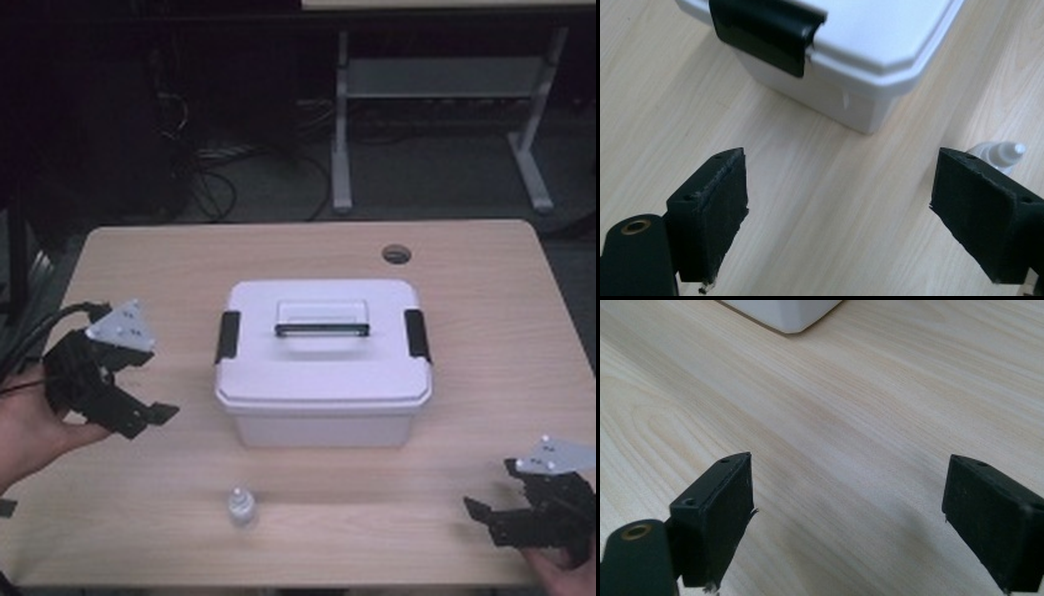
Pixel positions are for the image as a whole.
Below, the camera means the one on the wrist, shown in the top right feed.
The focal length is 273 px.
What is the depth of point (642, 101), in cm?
31.8
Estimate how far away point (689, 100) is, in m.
0.309
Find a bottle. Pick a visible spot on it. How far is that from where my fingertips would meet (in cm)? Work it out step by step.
Where the fingertips would meet: at (839, 164), depth ≈ 11.4 cm
Bottle: at (998, 154), depth ≈ 18.3 cm
Forward = object depth - fingertip depth = 18.3 - 11.4 = 6.9 cm
Right of the fingertips ≈ 11.4 cm
Down from the fingertips ≈ -0.2 cm
Straight-line distance = sqrt(forward^2 + right^2 + down^2) = sqrt(6.9^2 + 11.4^2 + (-0.2)^2) = 13.3 cm
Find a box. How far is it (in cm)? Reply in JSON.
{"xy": [877, 34], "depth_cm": 13.7}
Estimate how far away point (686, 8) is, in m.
0.182
